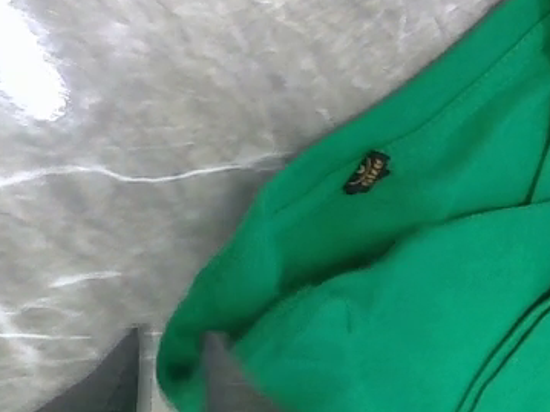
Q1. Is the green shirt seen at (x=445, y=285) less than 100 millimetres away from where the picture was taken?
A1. nope

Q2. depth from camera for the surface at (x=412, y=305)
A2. roughly 246 millimetres

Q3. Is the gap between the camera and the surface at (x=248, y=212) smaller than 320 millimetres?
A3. yep

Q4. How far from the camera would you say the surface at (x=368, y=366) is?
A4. roughly 252 millimetres

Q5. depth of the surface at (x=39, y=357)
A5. roughly 237 millimetres

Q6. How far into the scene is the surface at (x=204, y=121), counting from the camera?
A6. roughly 216 millimetres

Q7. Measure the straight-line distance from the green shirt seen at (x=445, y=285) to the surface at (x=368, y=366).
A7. roughly 45 millimetres

